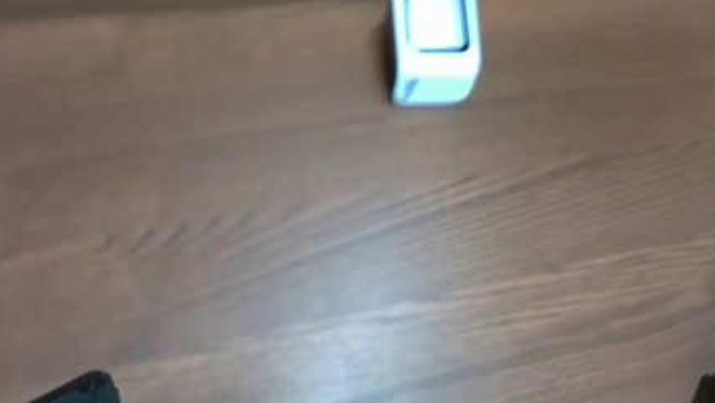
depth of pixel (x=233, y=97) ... 585 millimetres
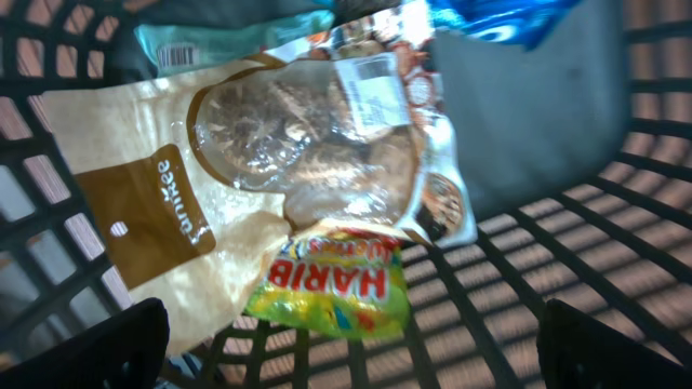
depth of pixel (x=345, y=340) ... 227 millimetres
